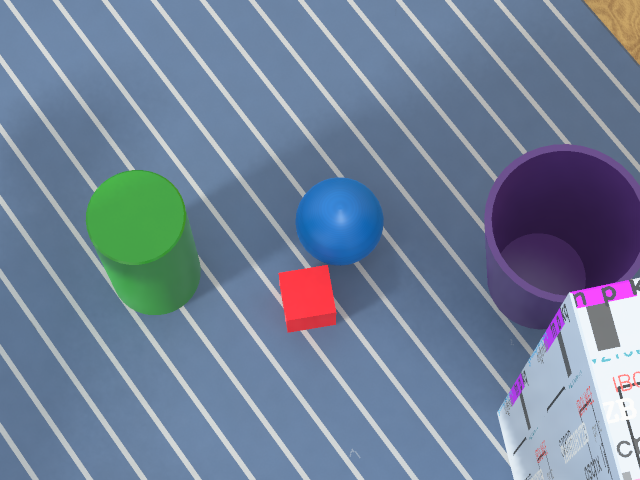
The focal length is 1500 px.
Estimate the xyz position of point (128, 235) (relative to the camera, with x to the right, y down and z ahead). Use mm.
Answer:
(-78, -2, 607)

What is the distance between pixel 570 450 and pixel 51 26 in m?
0.346

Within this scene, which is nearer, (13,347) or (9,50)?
(13,347)

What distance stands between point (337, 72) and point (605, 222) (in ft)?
0.504

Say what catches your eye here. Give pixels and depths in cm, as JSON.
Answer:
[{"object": "cylinder", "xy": [144, 241], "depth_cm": 60.6}, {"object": "cube", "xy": [307, 298], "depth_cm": 66.2}]

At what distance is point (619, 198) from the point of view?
626 mm

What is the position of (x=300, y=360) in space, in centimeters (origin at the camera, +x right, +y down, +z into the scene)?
(-0.9, 5.4, 67.6)

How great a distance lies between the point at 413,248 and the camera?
2.270 feet

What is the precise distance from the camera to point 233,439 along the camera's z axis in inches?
26.18

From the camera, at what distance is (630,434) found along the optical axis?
461 millimetres

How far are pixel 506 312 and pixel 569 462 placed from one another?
5.89 inches

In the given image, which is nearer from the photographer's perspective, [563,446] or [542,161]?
[563,446]

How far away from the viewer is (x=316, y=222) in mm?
658

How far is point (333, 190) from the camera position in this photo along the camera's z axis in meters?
0.660

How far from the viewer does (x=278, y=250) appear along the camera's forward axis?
692mm

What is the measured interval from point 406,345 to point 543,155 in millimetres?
115

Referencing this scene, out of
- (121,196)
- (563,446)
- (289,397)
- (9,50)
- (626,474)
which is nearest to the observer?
(626,474)

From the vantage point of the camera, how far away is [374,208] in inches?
26.12
